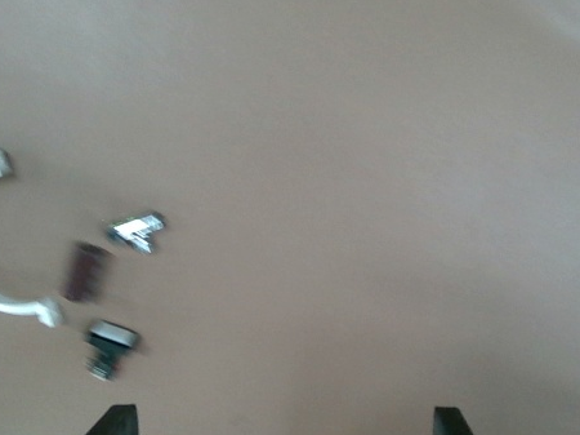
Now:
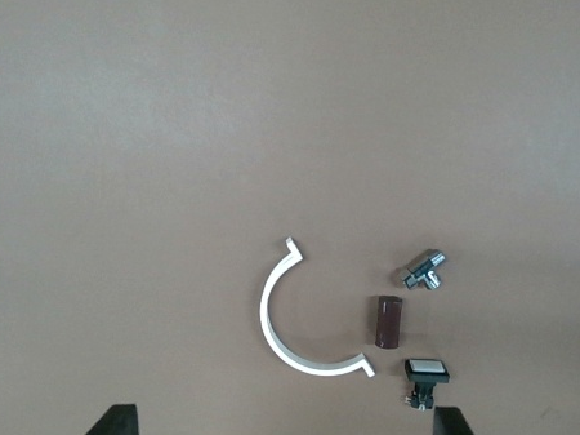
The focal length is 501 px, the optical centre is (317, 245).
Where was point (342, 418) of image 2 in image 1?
[14, 362]
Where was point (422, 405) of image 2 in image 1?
[100, 374]
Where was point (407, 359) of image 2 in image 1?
[100, 320]
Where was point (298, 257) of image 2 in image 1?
out of view
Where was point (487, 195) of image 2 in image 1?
[230, 173]
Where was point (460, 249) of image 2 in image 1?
[183, 222]
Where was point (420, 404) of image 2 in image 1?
[99, 372]
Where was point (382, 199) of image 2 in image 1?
[113, 140]
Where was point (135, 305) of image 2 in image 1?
out of view
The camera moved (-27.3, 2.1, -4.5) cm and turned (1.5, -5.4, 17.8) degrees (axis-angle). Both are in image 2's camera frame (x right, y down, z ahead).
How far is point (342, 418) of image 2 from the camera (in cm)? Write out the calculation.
Match in image 1: (14, 362)
Lens distortion: small
Corrected for the turn = (14, 362) rotated by (-1.5, 5.4, -17.8) degrees = (122, 447)
Shift in x = 122 - 342 = -220 px
Pixels from centre = 122 - 317 = -195 px
Depth = (focal length * move right - pixels from centre * move ahead) / shift = (501 * (-27.3) - (-195) * (-4.5)) / (-220) = (-13677.3 - 877.5) / (-220) = -14554.8 / (-220) = 66.2 cm
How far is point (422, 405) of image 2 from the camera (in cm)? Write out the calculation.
Match in image 1: (100, 374)
Lens distortion: small
Corrected for the turn = (100, 374) rotated by (-1.5, 5.4, -17.8) degrees = (202, 435)
Shift in x = 202 - 422 = -220 px
Pixels from centre = 202 - 317 = -115 px
Depth = (focal length * move right - pixels from centre * move ahead) / shift = (501 * (-27.3) - (-115) * (-4.5)) / (-220) = (-13677.3 - 517.5) / (-220) = -14194.8 / (-220) = 64.5 cm
